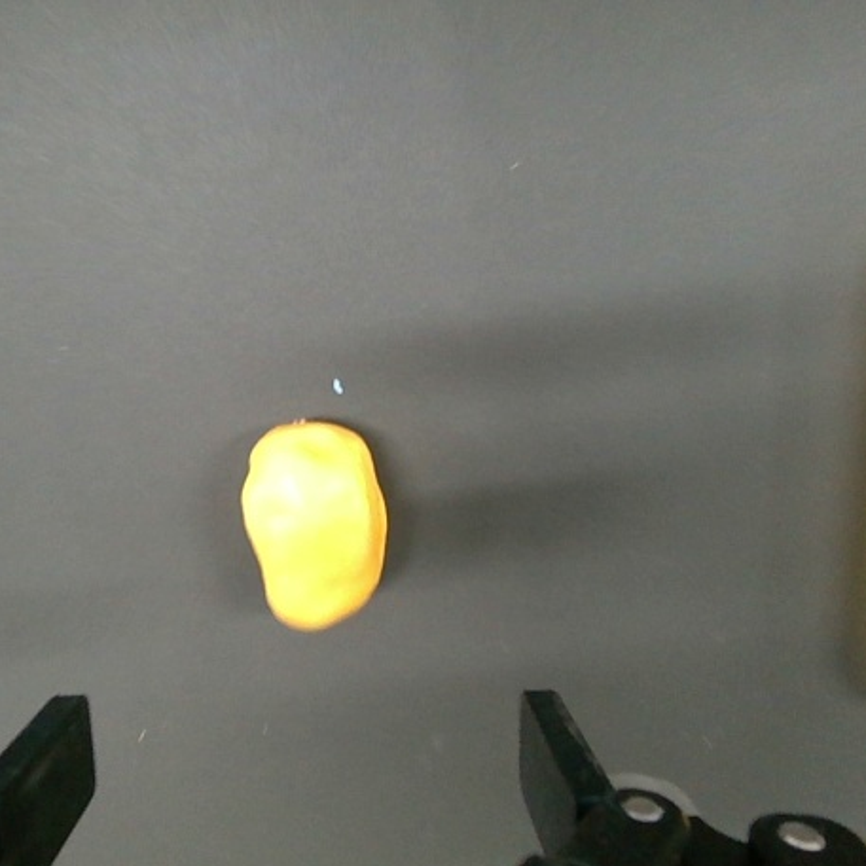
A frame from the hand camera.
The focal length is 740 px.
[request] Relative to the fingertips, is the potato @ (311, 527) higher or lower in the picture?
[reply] Higher.
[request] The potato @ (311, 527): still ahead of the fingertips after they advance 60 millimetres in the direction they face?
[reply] Yes.
